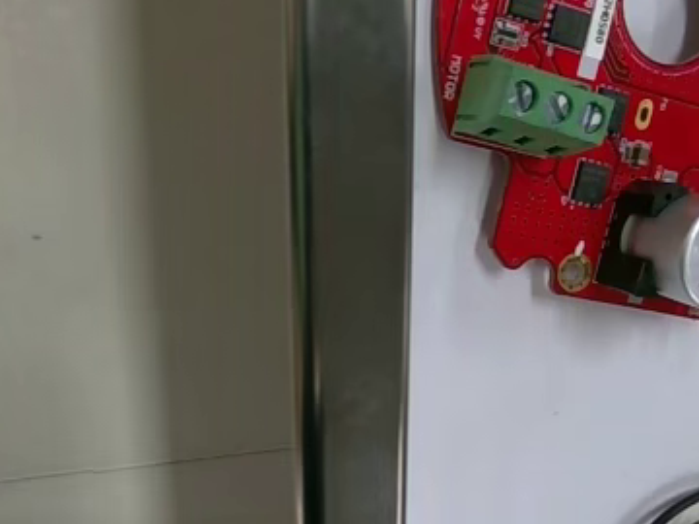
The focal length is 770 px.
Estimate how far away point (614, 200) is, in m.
0.158
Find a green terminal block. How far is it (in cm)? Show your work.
Location: (498, 101)
Endpoints: (463, 92), (607, 133)
Span in pixels = √((607 - 463)² + (133 - 92)²) = 150 px
Real span ≈ 2.7 cm
Depth = focal length · real span / span in pixels = 770 · 2.7 / 150 = 13.9 cm
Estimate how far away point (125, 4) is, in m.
0.119
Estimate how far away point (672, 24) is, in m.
0.157
